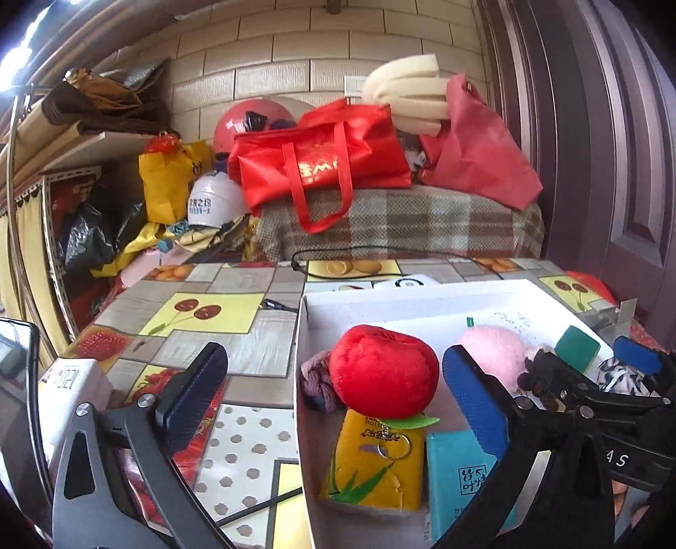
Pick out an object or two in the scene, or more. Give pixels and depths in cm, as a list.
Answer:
- yellow packet [373, 464]: 11.0 cm
- red plush apple [382, 370]: 12.4 cm

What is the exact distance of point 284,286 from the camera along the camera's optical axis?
38.7 cm

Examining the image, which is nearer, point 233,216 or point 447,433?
point 447,433

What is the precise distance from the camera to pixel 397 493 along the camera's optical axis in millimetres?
93

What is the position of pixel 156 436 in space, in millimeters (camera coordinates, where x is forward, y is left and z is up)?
(50, 50, -44)

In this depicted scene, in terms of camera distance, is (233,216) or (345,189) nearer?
(345,189)

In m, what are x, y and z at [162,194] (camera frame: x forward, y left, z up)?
(0.582, 0.475, 0.229)

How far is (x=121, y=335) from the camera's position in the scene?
0.809ft

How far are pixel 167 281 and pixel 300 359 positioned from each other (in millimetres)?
348

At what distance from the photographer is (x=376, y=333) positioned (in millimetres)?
138

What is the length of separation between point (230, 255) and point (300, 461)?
584 millimetres

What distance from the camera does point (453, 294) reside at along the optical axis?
273 millimetres

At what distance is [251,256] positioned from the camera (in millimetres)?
607

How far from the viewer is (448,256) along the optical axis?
1.563 ft

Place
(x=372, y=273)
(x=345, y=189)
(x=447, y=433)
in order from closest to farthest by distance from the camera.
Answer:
1. (x=447, y=433)
2. (x=372, y=273)
3. (x=345, y=189)

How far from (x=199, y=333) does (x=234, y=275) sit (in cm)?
16.1

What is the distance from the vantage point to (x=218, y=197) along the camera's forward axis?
615 mm

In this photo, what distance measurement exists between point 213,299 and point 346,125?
423mm
